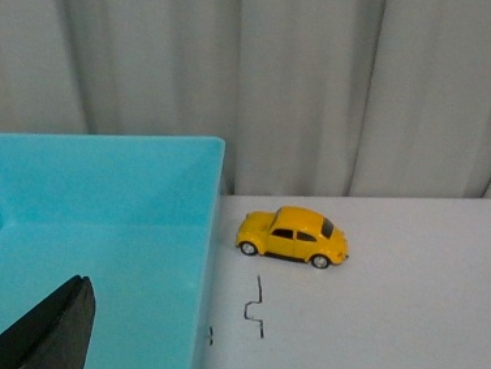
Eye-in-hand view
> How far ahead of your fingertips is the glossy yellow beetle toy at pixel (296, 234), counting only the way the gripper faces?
30.3 centimetres more.
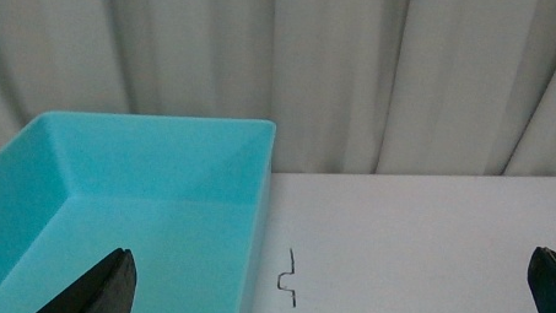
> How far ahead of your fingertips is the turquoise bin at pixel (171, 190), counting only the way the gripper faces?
36.0 centimetres more.
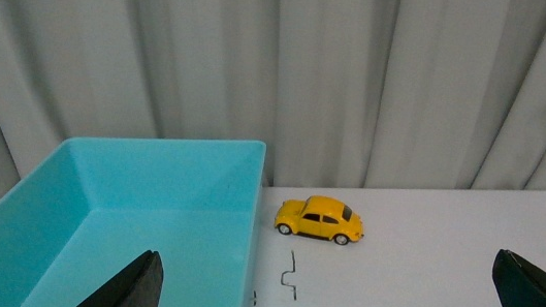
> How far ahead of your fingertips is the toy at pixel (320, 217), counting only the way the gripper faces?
30.3 centimetres more.
